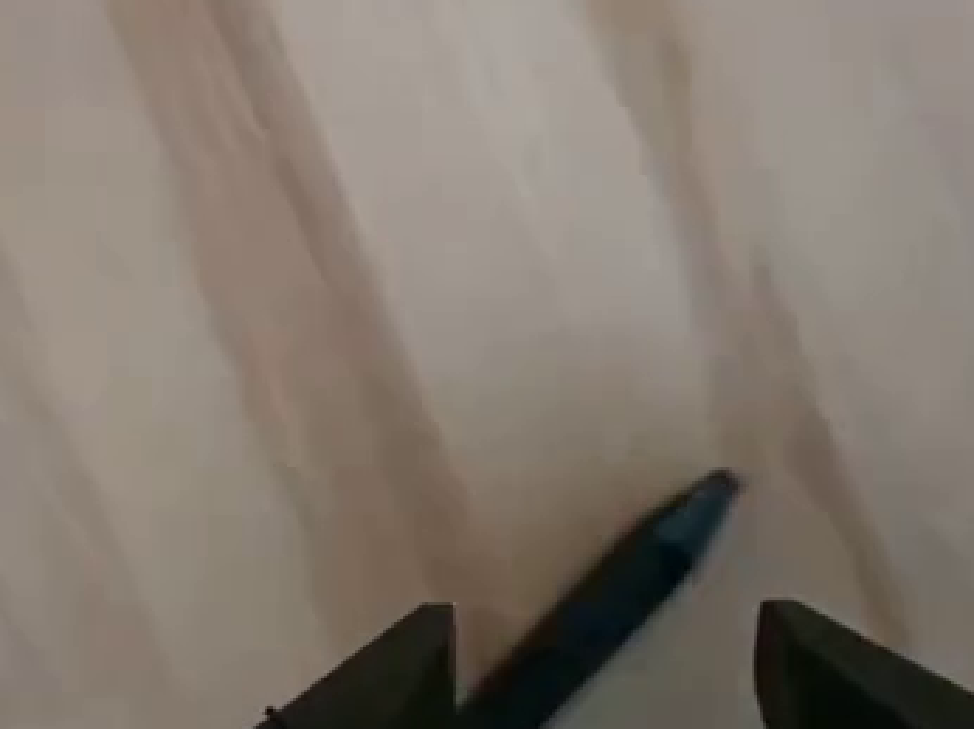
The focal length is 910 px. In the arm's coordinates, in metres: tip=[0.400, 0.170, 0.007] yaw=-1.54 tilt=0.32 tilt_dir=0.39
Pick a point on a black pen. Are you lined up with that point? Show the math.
Black pen: at (660, 544)
Going straight down, the gripper lands at: (605, 623)
Offset right in the picture ≈ 0.006 m
Offset up in the picture ≈ 0.011 m
Picture right, in the arm's axes = (cos(yaw), sin(yaw)) = (cos(-1.54), sin(-1.54)) = (0.031, -1.000)
Picture up, in the arm's axes = (-sin(yaw), cos(yaw)) = (1.000, 0.031)
Move = offset right × picture right + offset up × picture up = 0.006 × (0.031, -1.000) + 0.011 × (1.000, 0.031) = (0.011, -0.006) m
Target = tip + move = (0.400, 0.170) + (0.011, -0.006) = (0.411, 0.164) m
Length of the move = √(0.011² + (-0.006)²) = 0.013 m
Lined up (within 0.02 m)? 0.013 < 0.02, so yes
